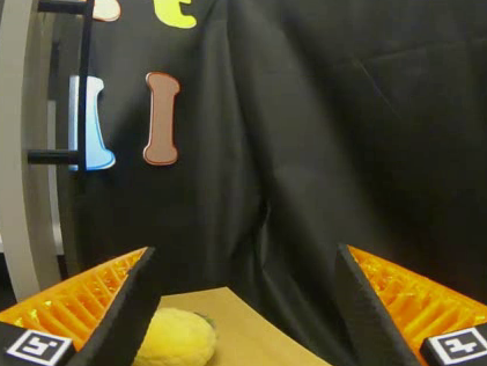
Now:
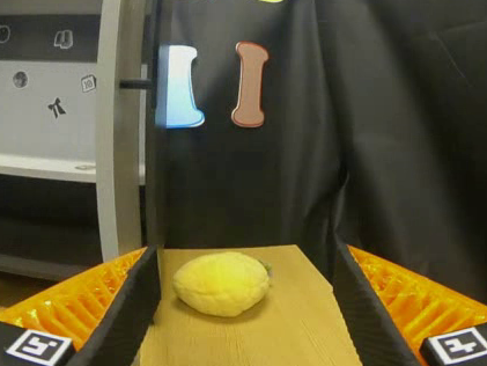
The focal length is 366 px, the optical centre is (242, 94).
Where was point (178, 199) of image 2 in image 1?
[92, 251]
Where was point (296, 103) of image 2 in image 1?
[210, 138]
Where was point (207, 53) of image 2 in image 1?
[115, 85]
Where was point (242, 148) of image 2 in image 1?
[156, 189]
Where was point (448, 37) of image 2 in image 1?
[376, 65]
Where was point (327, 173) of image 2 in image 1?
[248, 211]
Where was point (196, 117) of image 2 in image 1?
[104, 157]
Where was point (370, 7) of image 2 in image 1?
[287, 34]
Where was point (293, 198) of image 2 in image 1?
[214, 240]
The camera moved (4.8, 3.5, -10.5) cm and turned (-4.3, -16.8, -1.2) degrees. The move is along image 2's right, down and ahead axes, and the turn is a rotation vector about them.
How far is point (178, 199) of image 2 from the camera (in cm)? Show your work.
Match in image 1: (92, 251)
Lens distortion: too large to triangulate
Depth: about 108.5 cm
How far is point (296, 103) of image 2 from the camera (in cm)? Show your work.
Match in image 1: (210, 138)
Lens distortion: too large to triangulate
Depth: about 130.1 cm
